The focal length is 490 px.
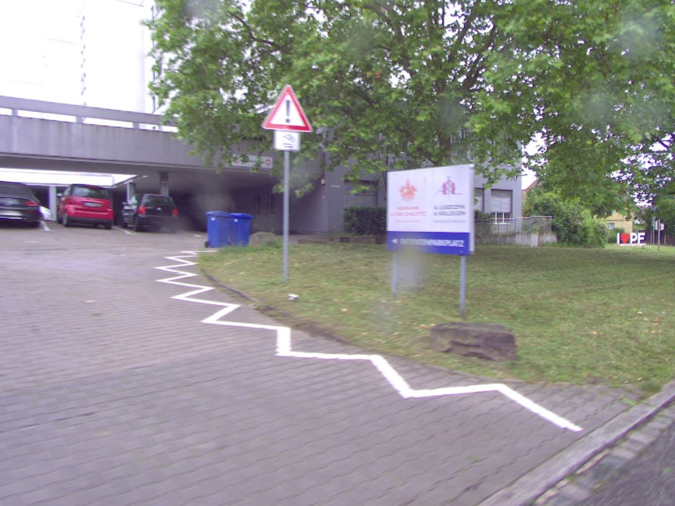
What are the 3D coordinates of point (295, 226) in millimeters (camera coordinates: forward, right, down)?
(27529, -2354, -1433)

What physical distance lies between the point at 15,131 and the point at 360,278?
1506 centimetres

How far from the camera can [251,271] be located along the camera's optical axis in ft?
30.8

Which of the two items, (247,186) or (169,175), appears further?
(247,186)

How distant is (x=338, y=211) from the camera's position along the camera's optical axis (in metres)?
25.0

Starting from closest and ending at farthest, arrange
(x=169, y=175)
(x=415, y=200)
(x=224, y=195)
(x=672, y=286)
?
(x=415, y=200)
(x=672, y=286)
(x=169, y=175)
(x=224, y=195)

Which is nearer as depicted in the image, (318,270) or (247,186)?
(318,270)

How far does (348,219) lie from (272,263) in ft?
41.4

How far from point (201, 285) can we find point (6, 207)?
422 inches

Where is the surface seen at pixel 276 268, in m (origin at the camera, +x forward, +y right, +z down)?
(9.74, -1.22, 0.30)

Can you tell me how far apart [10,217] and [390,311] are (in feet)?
46.2

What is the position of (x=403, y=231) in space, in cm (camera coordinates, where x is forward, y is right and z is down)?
(752, 101, -33)

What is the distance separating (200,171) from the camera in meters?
23.5

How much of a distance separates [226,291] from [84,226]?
12.2 m

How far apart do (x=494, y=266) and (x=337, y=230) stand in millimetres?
10028

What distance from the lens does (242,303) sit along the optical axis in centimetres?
726

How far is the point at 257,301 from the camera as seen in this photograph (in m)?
7.31

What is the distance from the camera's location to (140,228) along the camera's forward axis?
19.8m

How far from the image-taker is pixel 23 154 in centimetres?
1772

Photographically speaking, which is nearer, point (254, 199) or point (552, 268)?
point (552, 268)

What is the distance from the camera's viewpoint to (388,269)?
1101cm

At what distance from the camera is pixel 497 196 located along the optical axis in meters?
32.2

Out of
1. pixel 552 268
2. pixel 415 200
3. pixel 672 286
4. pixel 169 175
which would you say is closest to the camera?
pixel 415 200
